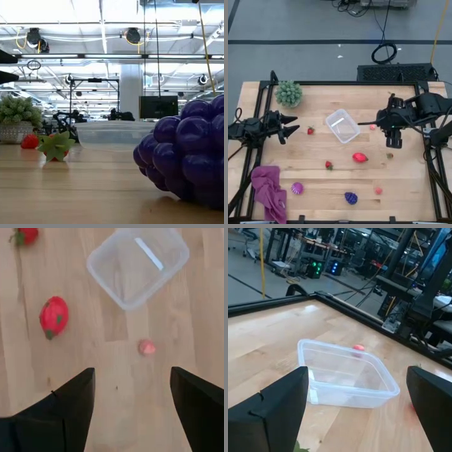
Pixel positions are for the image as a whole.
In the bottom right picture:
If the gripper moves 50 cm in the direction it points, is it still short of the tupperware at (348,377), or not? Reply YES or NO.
NO
